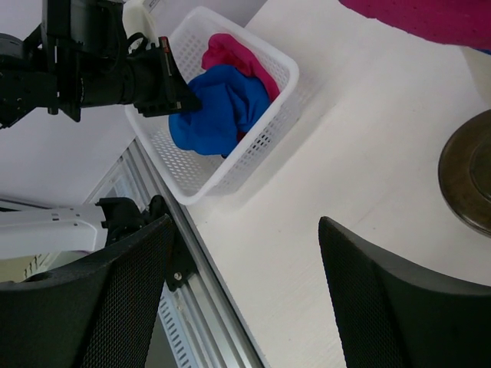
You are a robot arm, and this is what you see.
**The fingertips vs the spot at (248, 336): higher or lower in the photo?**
higher

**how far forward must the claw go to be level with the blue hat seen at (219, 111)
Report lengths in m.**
~0.322 m

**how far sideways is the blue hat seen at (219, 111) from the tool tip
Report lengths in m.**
left 0.047 m

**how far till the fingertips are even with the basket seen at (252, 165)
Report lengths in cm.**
~26.2 cm

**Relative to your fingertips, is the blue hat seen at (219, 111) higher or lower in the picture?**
higher

